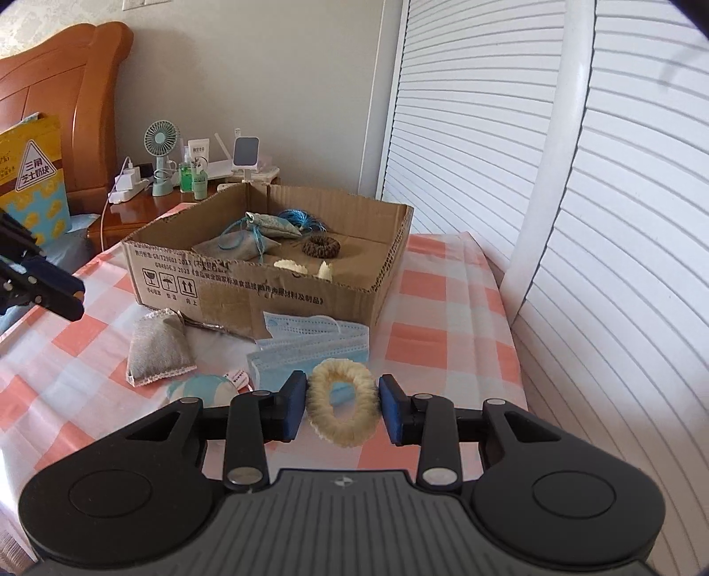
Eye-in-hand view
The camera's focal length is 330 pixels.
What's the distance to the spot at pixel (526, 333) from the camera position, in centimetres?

It's about 37.1 cm away.

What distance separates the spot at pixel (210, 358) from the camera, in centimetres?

About 26.6 cm.

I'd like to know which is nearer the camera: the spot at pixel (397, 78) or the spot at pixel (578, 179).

It's the spot at pixel (578, 179).

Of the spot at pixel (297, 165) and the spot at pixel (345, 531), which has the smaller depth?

The nearer one is the spot at pixel (345, 531).

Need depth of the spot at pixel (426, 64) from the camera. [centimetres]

About 64.0 cm.

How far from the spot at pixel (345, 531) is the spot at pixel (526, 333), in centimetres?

About 40.3 cm, straight-line.

